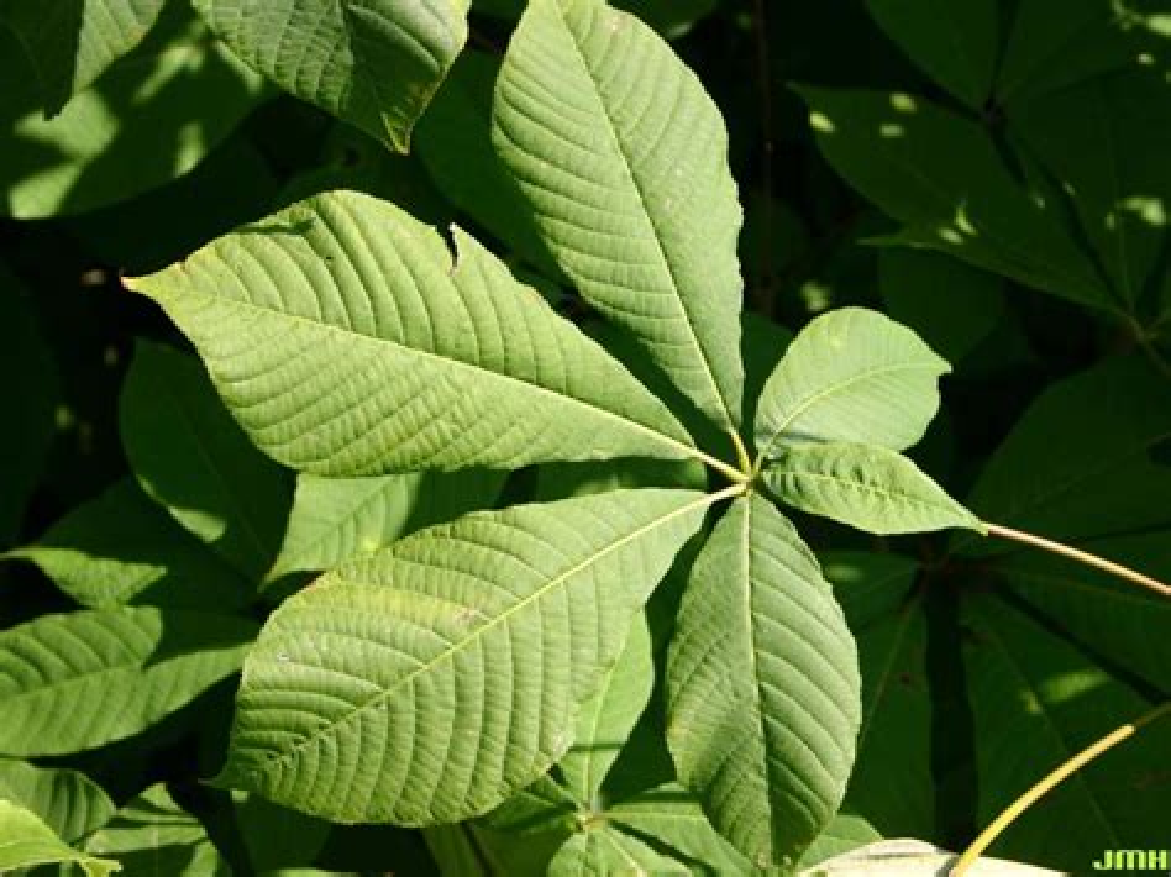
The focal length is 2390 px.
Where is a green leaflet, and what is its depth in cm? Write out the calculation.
Pixel: (398, 352)
Edges: (132, 282), (685, 436)
Size in the image = sqrt((685 - 132)**2 + (436 - 282)**2) = 574 px
Physical size ~ 13.3 cm
Distance = focal length * physical size / size in the image = 2390 * 13.3 / 574 = 55.4 cm
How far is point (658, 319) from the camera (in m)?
0.59
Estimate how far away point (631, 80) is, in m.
0.60
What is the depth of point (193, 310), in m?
0.54
